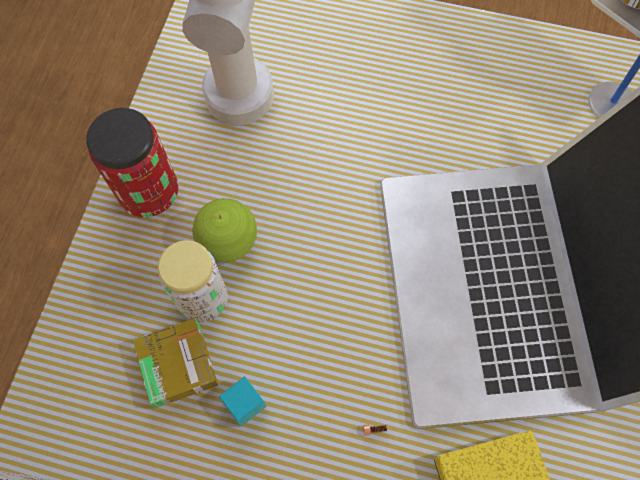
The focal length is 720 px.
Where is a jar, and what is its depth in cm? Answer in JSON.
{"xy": [192, 280], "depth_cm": 77.1}
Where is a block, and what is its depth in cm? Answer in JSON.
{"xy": [243, 401], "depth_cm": 80.5}
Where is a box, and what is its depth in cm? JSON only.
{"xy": [174, 363], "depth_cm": 83.3}
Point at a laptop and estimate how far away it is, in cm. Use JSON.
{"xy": [522, 281], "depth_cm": 88.0}
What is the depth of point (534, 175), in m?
0.94
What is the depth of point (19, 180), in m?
1.86
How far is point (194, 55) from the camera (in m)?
1.03
